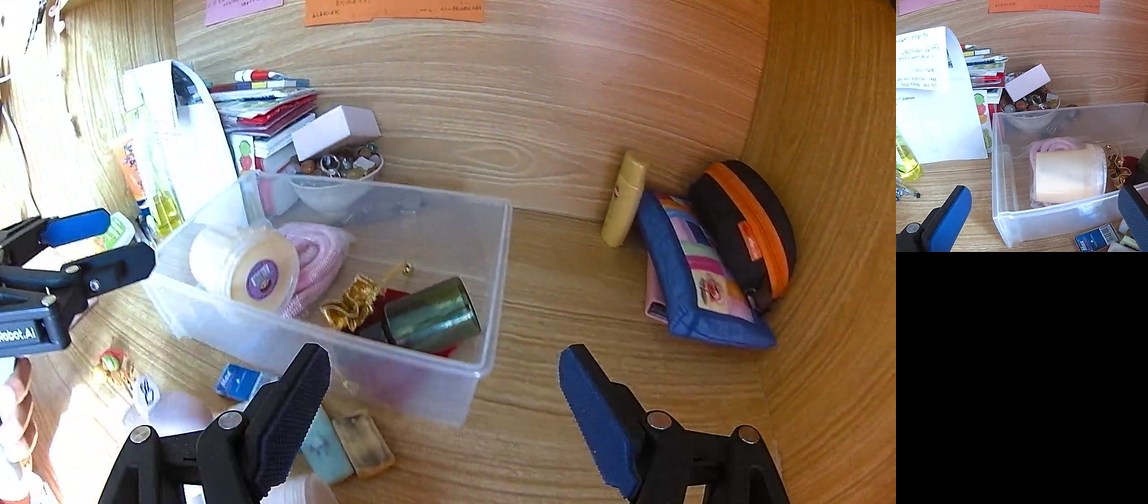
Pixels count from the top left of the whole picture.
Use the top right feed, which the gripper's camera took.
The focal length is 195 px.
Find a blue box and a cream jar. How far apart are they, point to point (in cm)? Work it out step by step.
Blue box: pixel (1097, 240), depth ≈ 19.1 cm
Cream jar: pixel (1067, 175), depth ≈ 17.6 cm
Gap in the image plane ≈ 9.1 cm
Depth gap = 19.1 − 17.6 = 1.5 cm
Straight-line distance = √(gap in the image plane² + depth gap²) = √(9.1² + 1.5²) = 9.2 cm
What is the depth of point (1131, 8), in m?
0.314
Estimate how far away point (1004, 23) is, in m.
0.304
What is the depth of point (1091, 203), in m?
0.161
